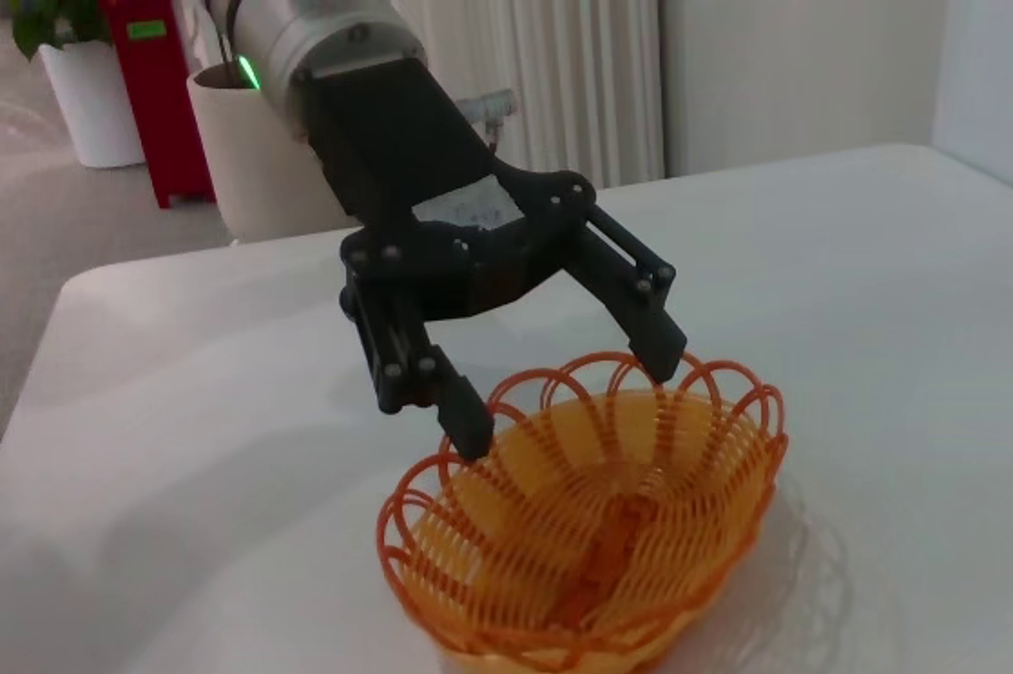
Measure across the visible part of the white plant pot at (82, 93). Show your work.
Physical size: about 28.7 cm
Edge pixels: (74, 44), (109, 167)
Size in the image = sqrt((109 - 74)^2 + (167 - 44)^2) = 128 px
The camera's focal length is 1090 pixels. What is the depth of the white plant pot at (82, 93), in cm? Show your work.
Depth = focal length * physical size / size in the image = 1090 * 28.7 / 128 = 244.4 cm
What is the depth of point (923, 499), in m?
0.418
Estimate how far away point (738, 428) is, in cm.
40.9
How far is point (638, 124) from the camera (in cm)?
169.1
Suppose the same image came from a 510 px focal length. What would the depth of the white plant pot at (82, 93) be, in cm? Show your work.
Depth = focal length * physical size / size in the image = 510 * 28.7 / 128 = 114.4 cm
